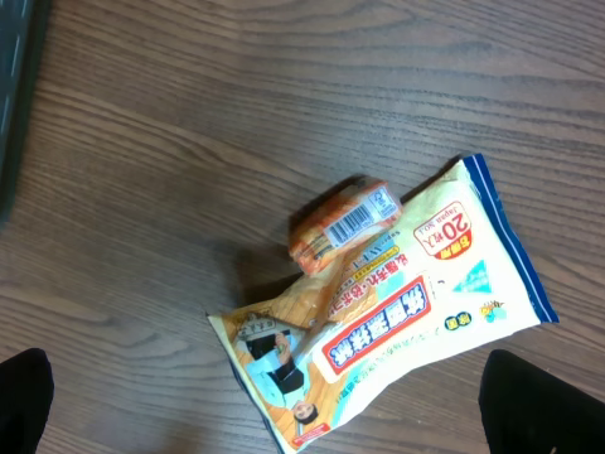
After going 10 inches forward, am I still short of the packet @ <426, 290>? Reply YES or NO.
=> NO
How far does the packet @ <426, 290> sit to either side of the jaws?
=> right 4.6 inches
